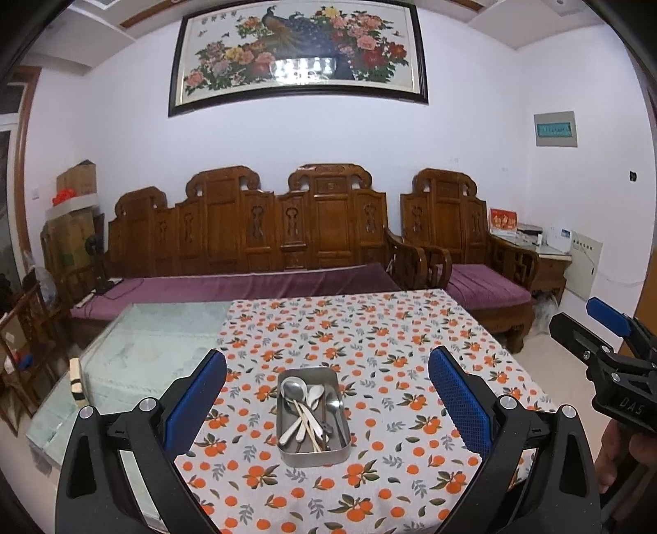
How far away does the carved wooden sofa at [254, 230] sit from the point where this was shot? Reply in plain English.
In camera coordinates, the carved wooden sofa at [254, 230] has a depth of 151.5 cm.
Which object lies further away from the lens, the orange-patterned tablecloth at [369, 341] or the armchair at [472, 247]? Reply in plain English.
In terms of distance to the camera, between the orange-patterned tablecloth at [369, 341] and the armchair at [472, 247] the larger belongs to the armchair.
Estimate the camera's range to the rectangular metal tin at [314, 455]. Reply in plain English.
Relative to the camera, the rectangular metal tin at [314, 455] sits at a depth of 32.7 cm.
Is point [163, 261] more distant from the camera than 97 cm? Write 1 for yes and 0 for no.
1
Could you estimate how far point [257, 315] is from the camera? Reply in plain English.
From where the picture was taken, point [257, 315] is about 82.5 cm away.
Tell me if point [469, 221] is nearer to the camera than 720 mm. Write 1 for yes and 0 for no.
0
